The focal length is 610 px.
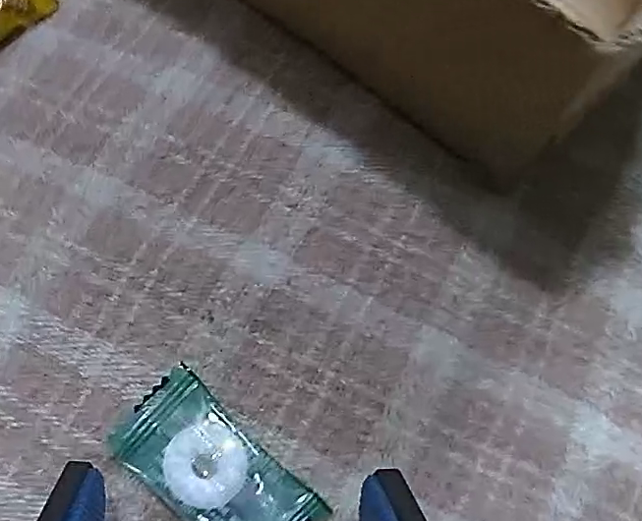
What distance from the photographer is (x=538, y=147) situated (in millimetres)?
139

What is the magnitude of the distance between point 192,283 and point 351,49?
0.075 meters

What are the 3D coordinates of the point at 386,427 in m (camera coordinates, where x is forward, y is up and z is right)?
(0.133, -0.037, 0.015)

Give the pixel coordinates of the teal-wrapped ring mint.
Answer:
[216,477]

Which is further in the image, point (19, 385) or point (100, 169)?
point (100, 169)

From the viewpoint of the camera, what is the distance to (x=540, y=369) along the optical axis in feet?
0.470

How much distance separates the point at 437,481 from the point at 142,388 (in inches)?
2.77

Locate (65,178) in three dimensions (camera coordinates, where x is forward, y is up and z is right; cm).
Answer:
(14.6, 2.2, -6.5)

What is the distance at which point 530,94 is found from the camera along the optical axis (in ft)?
0.409

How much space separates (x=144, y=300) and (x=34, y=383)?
32mm

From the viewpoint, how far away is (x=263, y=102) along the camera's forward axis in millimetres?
162

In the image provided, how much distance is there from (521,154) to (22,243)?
0.413 ft

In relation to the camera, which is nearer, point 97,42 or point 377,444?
point 377,444

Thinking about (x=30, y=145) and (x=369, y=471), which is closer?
(x=369, y=471)

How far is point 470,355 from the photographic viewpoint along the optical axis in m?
0.142

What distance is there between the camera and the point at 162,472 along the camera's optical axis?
4.71 inches

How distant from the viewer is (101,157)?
0.490 feet

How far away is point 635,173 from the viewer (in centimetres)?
17.1
